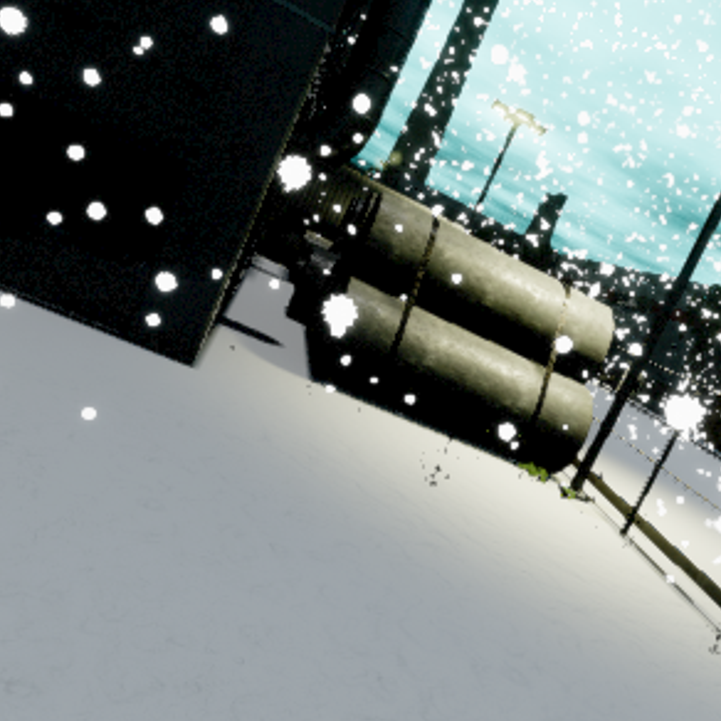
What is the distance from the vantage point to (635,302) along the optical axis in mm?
71770

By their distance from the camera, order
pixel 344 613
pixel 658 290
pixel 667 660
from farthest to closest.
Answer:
pixel 658 290, pixel 667 660, pixel 344 613

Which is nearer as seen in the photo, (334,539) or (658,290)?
(334,539)

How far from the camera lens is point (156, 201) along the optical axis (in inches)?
472

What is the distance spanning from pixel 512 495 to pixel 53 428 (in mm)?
7591

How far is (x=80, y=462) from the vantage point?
7.26 metres

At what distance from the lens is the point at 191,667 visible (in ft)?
16.1

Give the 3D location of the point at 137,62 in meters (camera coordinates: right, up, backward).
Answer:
(-2.82, 3.85, -11.53)

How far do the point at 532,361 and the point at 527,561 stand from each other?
7.09 meters

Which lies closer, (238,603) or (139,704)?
(139,704)

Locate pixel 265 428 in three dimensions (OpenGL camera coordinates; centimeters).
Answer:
(-116, -94, -1061)

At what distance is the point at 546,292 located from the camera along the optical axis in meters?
16.2

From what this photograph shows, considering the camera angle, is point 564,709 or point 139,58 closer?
point 564,709

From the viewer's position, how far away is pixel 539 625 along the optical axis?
7.76m

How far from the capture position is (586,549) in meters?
11.5

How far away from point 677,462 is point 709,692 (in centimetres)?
2648

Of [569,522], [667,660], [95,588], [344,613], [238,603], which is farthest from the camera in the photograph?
[569,522]

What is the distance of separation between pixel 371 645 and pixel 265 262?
28504mm

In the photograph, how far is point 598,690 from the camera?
6821mm

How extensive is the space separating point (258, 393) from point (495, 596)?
5.43 meters

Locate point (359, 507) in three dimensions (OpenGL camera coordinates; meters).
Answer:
(0.03, -1.73, -9.08)

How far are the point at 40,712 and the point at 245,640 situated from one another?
1566mm

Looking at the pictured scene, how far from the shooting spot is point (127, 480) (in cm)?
726
